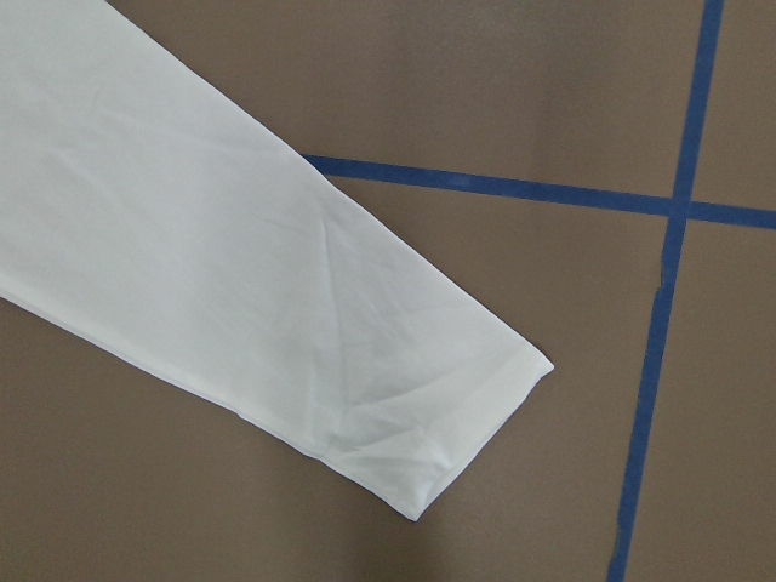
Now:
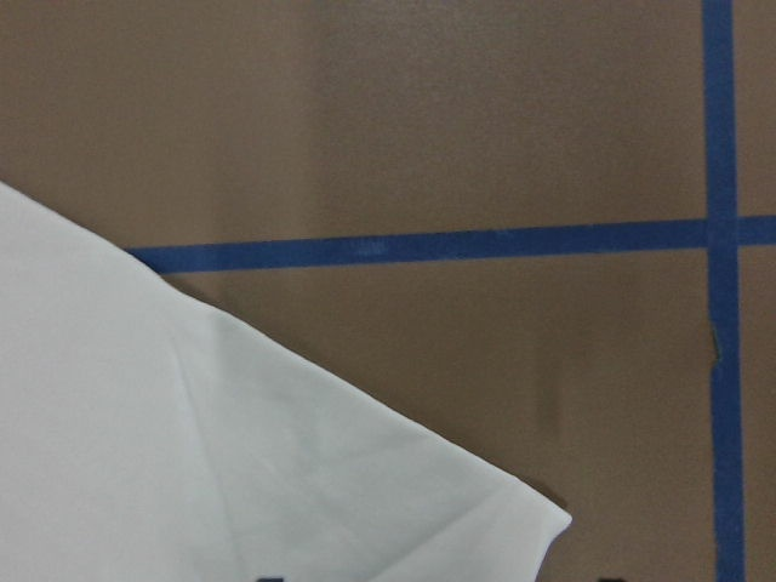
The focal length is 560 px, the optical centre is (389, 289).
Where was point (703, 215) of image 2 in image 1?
[670, 195]
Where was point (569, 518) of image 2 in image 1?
[552, 366]
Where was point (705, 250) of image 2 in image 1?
[666, 218]
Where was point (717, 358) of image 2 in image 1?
[660, 285]
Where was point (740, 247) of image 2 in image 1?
[688, 220]
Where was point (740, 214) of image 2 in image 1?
[692, 198]
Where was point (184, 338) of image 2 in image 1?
[332, 218]
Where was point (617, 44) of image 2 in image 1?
[639, 80]
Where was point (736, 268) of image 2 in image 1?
[683, 232]
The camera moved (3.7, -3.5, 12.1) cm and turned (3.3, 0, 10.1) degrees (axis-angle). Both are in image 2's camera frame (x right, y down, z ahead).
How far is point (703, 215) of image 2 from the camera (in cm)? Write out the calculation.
In image 1: (670, 195)
Lens distortion: small
Without the rotation = (670, 195) rotated by (-3.3, 0, -10.1) degrees = (649, 181)
Disparity in x = 649 - 703 = -54 px
Pixels from centre = 649 - 389 = 260 px
Depth = (focal length · move right - pixels from centre · move ahead) / disparity = (560 · 3.7 - 260 · 12.1) / (-54) = (2072 - 3146) / (-54) = -1074 / (-54) = 19.9 cm
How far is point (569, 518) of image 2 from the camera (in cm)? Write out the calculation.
In image 1: (552, 366)
Lens distortion: small
Without the rotation = (552, 366) rotated by (-3.3, 0, -10.1) degrees = (567, 369)
Disparity in y = 369 - 518 = -149 px
Pixels from centre = 369 - 289 = 80 px
Depth = (focal length · move down - pixels from centre · move ahead) / disparity = (560 · (-3.5) - 80 · 12.1) / (-149) = (-1960 - 968) / (-149) = -2928 / (-149) = 19.7 cm
